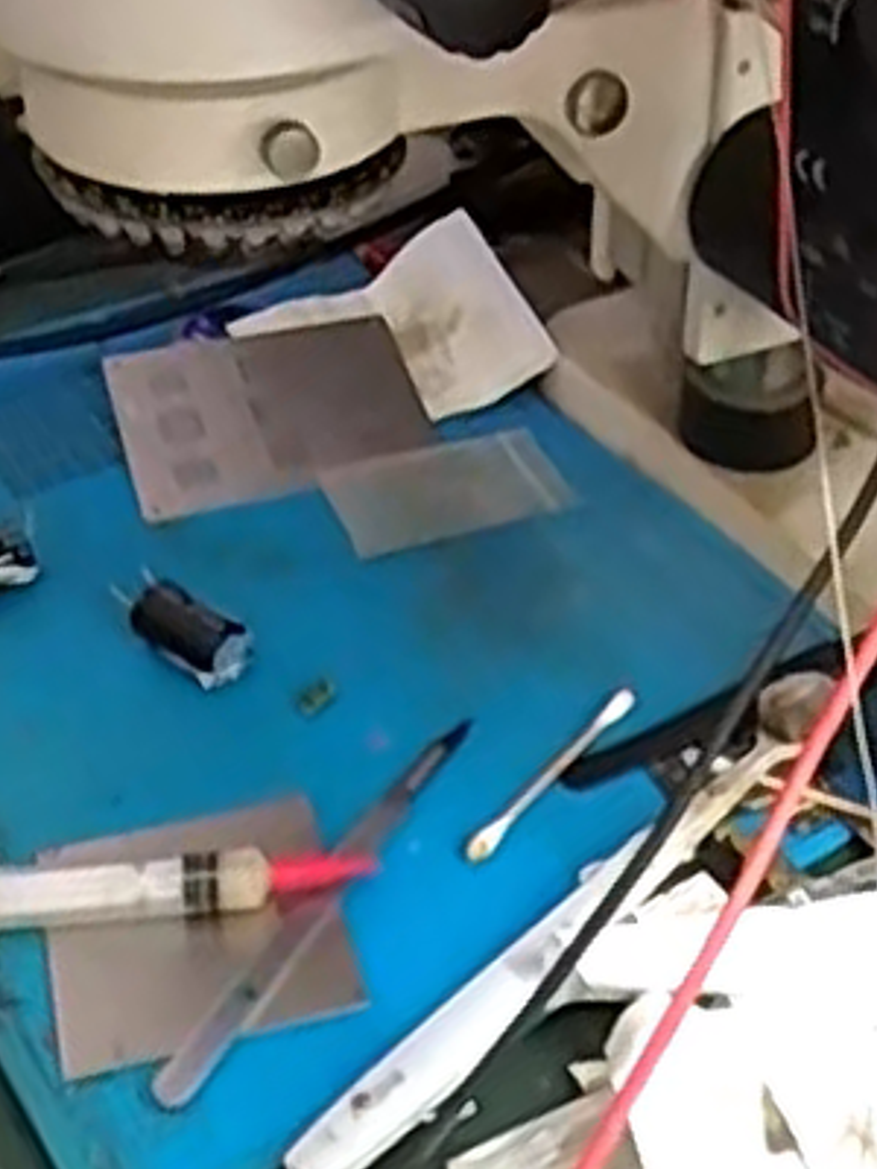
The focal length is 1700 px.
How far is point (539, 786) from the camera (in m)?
0.438
